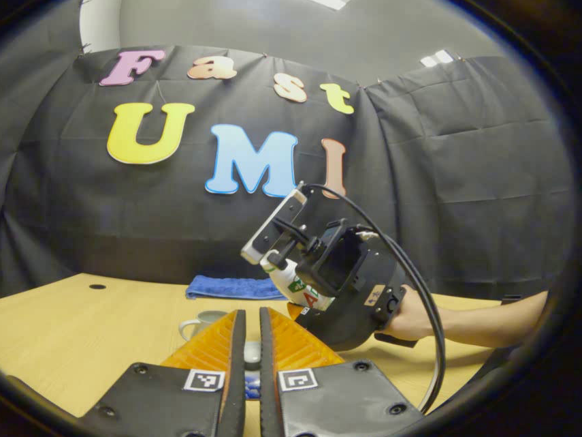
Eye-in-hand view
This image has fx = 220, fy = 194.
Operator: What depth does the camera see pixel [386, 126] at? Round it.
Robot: 45 inches
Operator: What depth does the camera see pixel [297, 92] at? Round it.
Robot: 40 inches
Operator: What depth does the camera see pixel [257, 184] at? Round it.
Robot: 33 inches
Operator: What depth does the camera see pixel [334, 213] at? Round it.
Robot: 39 inches
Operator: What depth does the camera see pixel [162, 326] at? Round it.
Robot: 14 inches
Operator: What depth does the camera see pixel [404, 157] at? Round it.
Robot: 41 inches
